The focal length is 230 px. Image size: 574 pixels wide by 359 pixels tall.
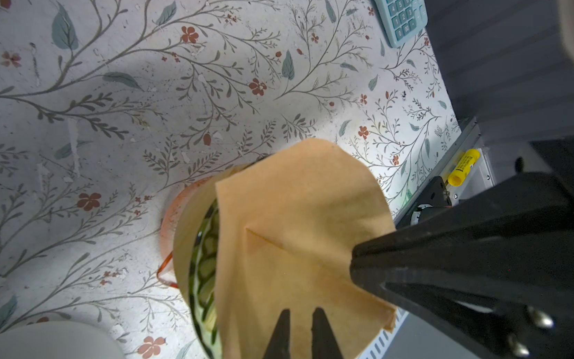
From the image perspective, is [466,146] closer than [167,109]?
No

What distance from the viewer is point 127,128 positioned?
0.206m

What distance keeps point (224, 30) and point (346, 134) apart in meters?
0.183

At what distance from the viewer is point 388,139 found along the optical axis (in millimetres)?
361

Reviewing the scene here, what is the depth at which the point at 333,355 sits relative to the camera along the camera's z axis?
67 mm

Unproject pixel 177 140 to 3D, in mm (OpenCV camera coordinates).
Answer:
(-100, -33, 223)

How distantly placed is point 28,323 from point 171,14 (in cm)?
25.4

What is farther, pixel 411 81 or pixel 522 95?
pixel 522 95

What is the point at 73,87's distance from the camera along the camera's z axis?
193 mm

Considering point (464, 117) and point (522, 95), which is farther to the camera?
point (464, 117)

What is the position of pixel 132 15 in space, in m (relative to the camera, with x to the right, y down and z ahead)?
(-0.132, -0.131, 0.215)

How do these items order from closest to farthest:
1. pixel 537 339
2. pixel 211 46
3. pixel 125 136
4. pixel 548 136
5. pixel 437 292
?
pixel 537 339, pixel 437 292, pixel 125 136, pixel 211 46, pixel 548 136

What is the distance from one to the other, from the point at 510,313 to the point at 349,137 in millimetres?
263

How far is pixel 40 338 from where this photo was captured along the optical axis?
0.494ft

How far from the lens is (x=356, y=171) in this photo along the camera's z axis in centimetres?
11.5

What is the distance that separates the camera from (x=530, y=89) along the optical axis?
16.22 inches

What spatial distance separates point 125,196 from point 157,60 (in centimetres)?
11.5

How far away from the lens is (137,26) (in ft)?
0.707

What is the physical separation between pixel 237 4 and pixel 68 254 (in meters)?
0.264

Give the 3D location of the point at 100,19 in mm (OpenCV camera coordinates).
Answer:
(-150, -120, 204)

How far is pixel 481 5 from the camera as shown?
41.1 centimetres

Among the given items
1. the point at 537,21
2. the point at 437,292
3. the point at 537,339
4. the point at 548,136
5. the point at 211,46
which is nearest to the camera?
the point at 537,339
